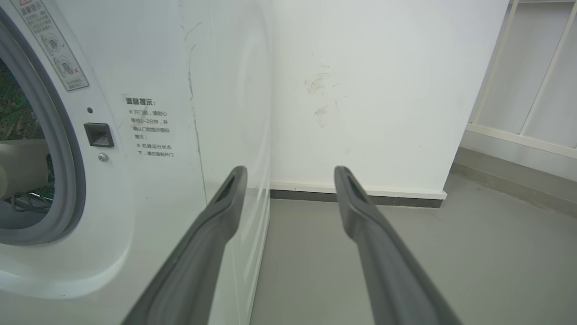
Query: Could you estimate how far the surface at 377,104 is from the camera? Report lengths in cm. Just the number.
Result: 75.2
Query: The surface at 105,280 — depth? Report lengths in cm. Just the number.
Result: 26.9
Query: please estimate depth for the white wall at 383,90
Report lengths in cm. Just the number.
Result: 73.2
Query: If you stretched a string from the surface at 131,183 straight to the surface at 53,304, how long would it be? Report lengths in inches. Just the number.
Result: 11.9
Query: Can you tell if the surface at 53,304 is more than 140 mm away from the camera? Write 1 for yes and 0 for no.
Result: 1
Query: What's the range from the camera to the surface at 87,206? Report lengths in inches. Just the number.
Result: 9.4
